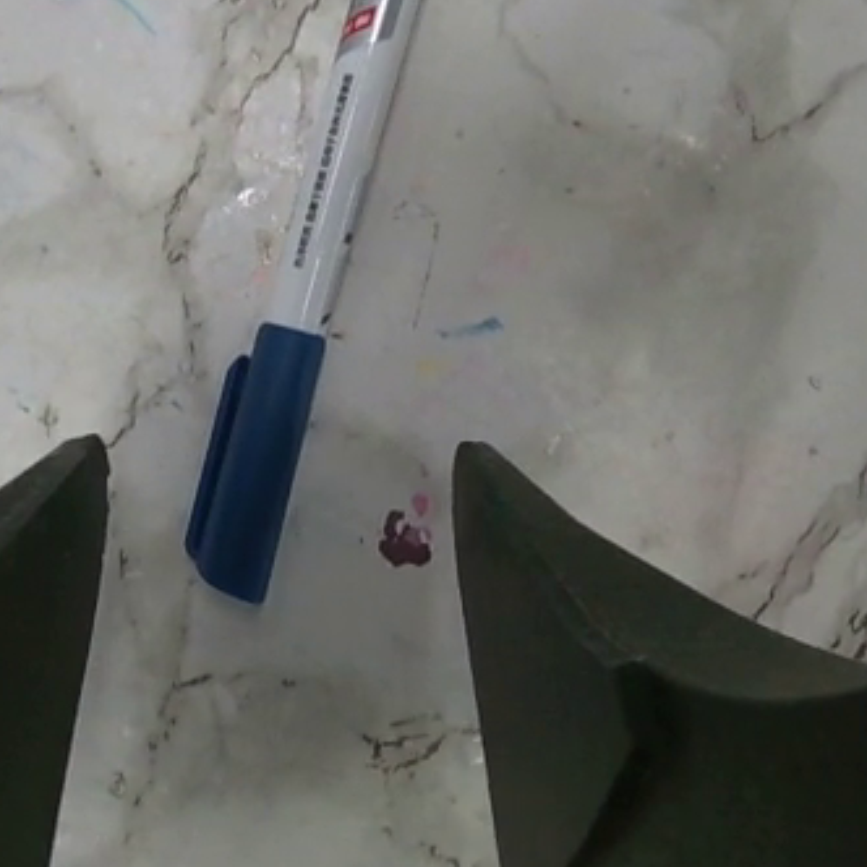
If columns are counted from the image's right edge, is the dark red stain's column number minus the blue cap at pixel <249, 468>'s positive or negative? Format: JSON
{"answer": "negative"}
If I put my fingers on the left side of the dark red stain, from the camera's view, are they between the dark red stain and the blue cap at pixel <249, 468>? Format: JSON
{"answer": "yes"}
